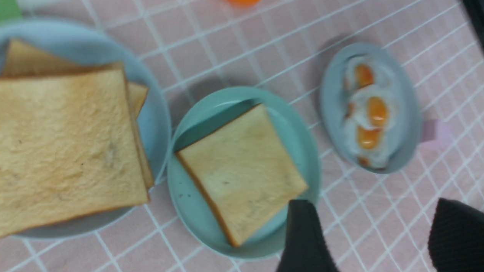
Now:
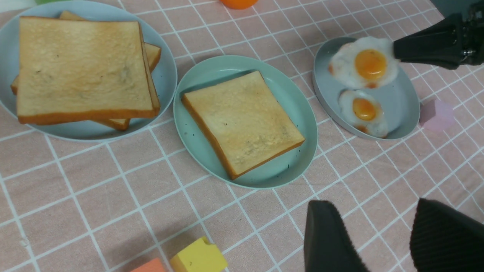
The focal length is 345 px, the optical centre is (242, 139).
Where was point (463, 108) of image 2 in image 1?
[457, 116]
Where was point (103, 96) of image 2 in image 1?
[87, 192]
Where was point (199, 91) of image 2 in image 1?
[197, 144]
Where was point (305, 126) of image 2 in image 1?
[307, 164]
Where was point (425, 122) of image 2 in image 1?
[423, 143]
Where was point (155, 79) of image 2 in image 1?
[141, 127]
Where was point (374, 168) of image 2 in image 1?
[370, 201]
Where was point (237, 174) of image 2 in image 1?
[238, 244]
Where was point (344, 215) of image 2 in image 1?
[338, 261]
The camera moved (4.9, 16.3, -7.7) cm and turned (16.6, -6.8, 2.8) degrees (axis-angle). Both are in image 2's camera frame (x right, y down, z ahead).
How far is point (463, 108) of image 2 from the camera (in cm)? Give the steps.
Same point in image 1: (457, 116)
Lens distortion: small
With the camera's turn undone = (457, 116) rotated by (-16.6, 6.8, -2.8) degrees = (525, 207)
Shift in y = 207 - 108 = 99 px
Pixels from centre = 207 - 139 = 68 px
Depth = (focal length * move down - pixels from centre * move ahead) / shift = (345 * 16.3 - 68 * (-7.7)) / 99 = (5623.5 - (-523.6)) / 99 = 6147.1 / 99 = 62.1 cm
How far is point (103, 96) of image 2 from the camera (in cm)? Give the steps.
Same point in image 1: (87, 192)
Lens distortion: small
With the camera's turn undone = (87, 192) rotated by (-16.6, 6.8, -2.8) degrees = (128, 304)
Shift in y = 304 - 96 = 208 px
Pixels from centre = 304 - 139 = 165 px
Depth = (focal length * move down - pixels from centre * move ahead) / shift = (345 * 16.3 - 165 * (-7.7)) / 208 = (5623.5 - (-1270.5)) / 208 = 6894 / 208 = 33.1 cm
